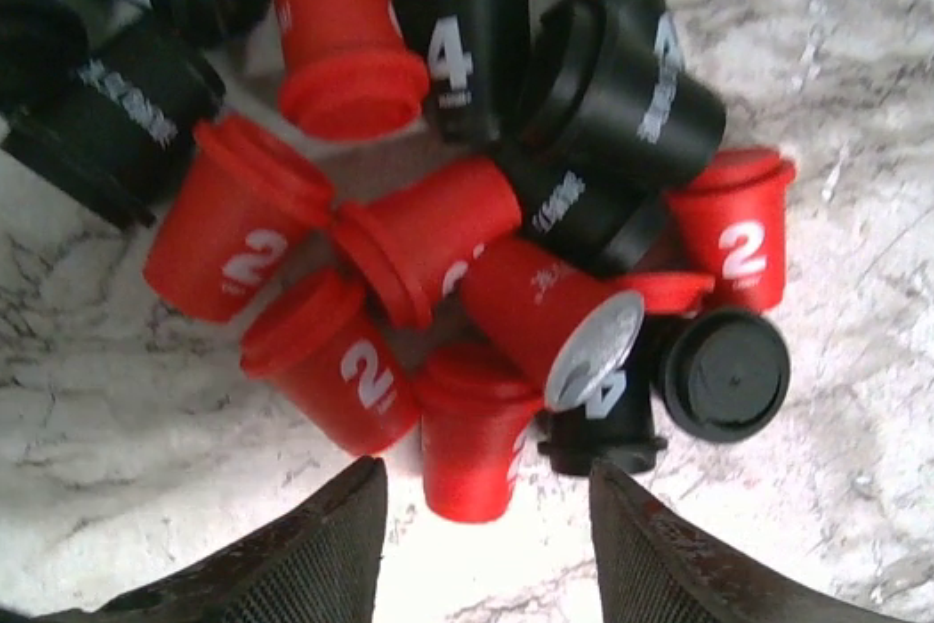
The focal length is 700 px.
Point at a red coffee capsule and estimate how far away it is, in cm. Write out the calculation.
Position in the image: (314, 342)
Edges: (276, 301), (406, 431)
Span in pixels = √((406 − 276)² + (431 − 301)²) = 184 px
Real span ≈ 4.5 cm
Depth = focal length × real span ÷ span in pixels = 700 × 4.5 ÷ 184 = 17.1 cm
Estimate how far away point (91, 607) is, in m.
0.193
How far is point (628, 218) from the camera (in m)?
0.176
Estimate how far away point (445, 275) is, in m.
0.173
